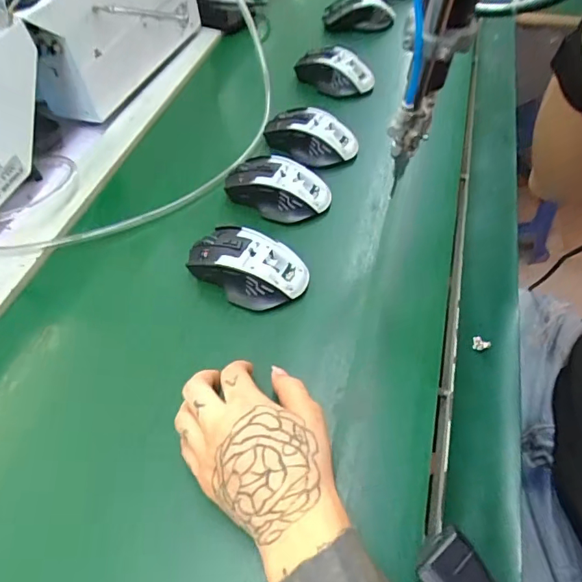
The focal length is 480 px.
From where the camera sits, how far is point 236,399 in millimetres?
307

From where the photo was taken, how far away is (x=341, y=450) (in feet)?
1.157

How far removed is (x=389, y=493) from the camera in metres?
0.330

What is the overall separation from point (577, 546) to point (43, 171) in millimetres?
665

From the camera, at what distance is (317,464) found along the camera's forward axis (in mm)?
285

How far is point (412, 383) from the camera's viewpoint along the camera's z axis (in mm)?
384

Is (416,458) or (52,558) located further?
(52,558)

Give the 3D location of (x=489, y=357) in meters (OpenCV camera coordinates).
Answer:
(0.157, 0.053, 0.376)

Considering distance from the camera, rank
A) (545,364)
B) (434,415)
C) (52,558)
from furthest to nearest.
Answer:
(52,558)
(545,364)
(434,415)

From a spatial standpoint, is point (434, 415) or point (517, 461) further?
point (434, 415)

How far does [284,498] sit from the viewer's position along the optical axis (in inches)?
10.67

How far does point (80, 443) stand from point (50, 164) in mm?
345

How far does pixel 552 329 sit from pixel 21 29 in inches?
25.52

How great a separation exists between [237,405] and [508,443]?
19.3 centimetres

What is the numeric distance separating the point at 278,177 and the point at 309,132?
0.309 feet

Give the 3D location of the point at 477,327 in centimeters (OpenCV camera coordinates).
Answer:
(15.6, 3.1, 39.8)

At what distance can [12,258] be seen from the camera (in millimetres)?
484

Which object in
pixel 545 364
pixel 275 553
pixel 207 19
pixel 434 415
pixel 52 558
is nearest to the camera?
pixel 275 553

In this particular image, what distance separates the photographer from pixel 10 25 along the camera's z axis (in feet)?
1.563

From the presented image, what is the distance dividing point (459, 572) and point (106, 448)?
1.584 feet

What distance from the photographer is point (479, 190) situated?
0.518 meters

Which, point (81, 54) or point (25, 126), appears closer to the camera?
point (25, 126)

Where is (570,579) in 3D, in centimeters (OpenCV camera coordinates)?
(21.8, 22.5, 37.1)
